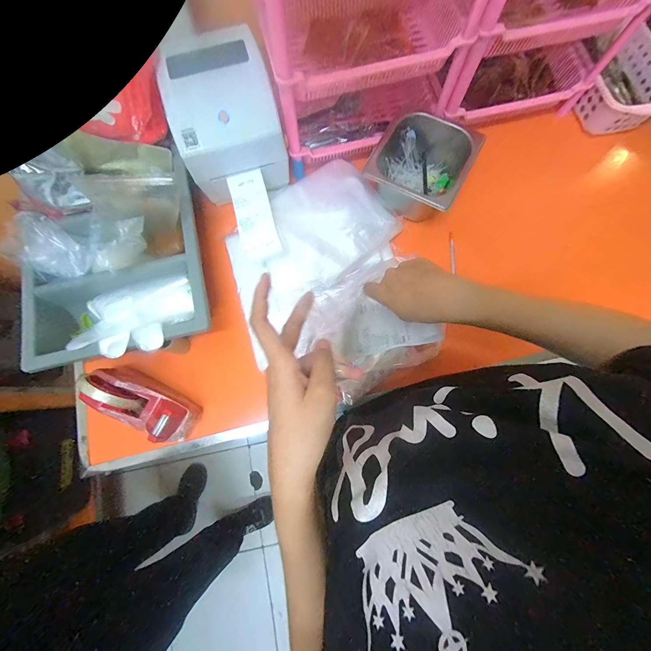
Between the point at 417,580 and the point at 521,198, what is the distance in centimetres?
92.7

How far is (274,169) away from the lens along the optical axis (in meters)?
0.543

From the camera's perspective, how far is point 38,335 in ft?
1.549

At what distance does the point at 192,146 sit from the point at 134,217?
145 millimetres

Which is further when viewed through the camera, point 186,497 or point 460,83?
point 186,497

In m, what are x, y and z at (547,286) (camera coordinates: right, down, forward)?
(0.697, -0.122, 0.934)

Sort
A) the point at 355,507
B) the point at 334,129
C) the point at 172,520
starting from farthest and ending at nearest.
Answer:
the point at 172,520, the point at 334,129, the point at 355,507

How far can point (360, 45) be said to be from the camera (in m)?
0.492

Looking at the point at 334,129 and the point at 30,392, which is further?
the point at 30,392

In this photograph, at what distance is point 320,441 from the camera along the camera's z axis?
21.5 centimetres

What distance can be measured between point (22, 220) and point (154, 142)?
235 millimetres

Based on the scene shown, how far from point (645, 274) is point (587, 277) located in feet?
0.387

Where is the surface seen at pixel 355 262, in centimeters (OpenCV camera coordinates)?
(5.4, -11.1, 52.5)

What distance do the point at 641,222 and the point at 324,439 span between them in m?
0.981

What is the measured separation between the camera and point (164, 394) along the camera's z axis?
482mm

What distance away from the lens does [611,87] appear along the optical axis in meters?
0.554

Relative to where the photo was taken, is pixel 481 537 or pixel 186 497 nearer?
pixel 481 537

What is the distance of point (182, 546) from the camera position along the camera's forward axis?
0.972 m

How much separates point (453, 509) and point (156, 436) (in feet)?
1.344

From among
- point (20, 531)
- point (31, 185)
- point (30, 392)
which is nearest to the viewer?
point (31, 185)

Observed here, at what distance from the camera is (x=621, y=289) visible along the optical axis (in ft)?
2.793

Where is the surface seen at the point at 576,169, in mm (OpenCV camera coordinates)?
(586, -363, 694)

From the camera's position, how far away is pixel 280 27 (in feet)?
1.207
